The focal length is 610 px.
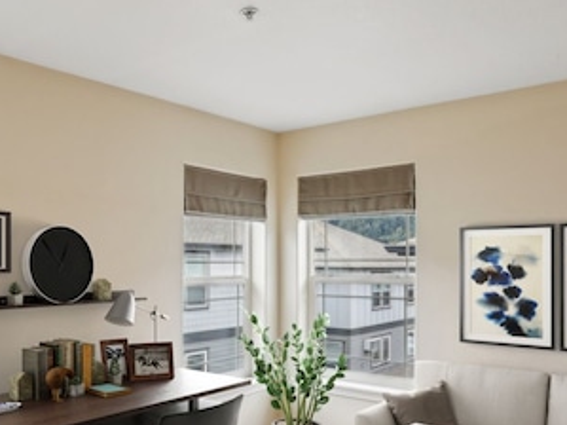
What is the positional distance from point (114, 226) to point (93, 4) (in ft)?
4.64

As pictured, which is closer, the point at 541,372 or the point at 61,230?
the point at 61,230

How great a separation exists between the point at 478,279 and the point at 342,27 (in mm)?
1940

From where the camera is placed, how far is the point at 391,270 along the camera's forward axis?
4484 mm

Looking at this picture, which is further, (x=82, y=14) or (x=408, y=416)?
(x=408, y=416)

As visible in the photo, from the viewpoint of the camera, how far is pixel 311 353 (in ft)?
13.6

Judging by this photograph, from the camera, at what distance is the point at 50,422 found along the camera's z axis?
2.25 m

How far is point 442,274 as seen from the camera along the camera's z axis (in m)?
4.16

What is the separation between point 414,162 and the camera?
432 centimetres

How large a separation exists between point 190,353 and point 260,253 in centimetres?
100

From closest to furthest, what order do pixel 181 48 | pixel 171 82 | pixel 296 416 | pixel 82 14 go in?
1. pixel 82 14
2. pixel 181 48
3. pixel 171 82
4. pixel 296 416

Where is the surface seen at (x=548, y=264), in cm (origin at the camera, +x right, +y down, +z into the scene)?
(147, 31, 378)

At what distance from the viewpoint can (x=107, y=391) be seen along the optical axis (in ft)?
9.20

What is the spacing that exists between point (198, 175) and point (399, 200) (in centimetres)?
136

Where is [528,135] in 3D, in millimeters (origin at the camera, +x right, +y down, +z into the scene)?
(1388, -431, 3921)

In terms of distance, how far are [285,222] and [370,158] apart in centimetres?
83

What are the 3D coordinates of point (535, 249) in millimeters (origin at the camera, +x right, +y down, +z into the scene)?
(1418, 229, 3828)

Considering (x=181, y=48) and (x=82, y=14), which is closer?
(x=82, y=14)

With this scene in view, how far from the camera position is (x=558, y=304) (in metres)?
3.75

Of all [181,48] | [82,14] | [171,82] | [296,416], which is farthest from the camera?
[296,416]

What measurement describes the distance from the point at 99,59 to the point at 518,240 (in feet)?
8.55

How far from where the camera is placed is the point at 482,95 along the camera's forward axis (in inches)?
160

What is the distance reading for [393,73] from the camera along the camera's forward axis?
11.6 ft
